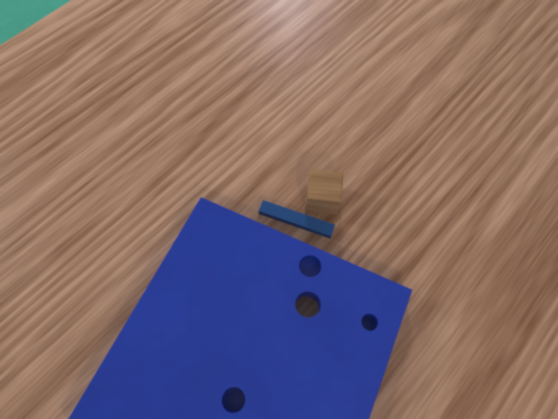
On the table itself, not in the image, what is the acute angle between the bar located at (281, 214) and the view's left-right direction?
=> 21°
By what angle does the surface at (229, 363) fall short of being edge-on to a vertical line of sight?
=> 90°
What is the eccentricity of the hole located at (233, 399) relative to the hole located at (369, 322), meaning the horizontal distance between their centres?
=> 12 centimeters
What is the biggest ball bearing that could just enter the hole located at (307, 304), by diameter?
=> 2 centimeters
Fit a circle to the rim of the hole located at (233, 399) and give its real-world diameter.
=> 2 centimeters
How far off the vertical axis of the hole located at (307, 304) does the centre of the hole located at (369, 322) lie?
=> 5 centimeters
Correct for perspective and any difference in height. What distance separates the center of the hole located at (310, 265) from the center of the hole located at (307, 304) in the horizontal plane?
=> 3 centimeters
